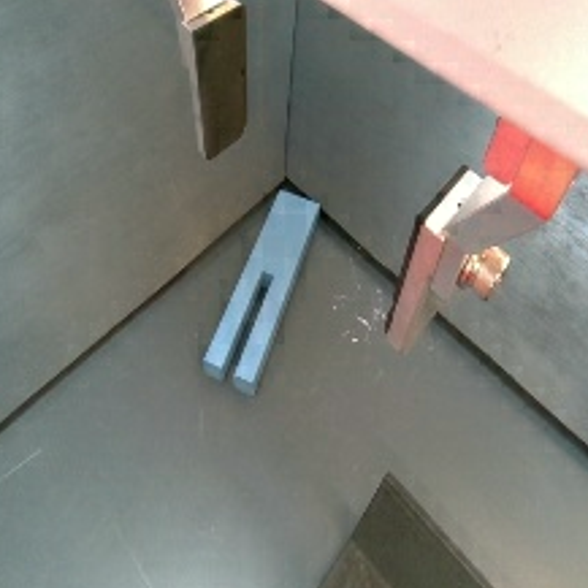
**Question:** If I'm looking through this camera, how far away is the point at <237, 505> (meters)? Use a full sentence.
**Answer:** The image puts the point at <237, 505> at a depth of 0.274 metres.

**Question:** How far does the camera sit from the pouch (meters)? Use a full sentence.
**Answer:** This photo doesn't show any pouch.

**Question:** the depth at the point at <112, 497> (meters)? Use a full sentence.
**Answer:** Seen from the camera, the point at <112, 497> lies at a depth of 0.272 metres.

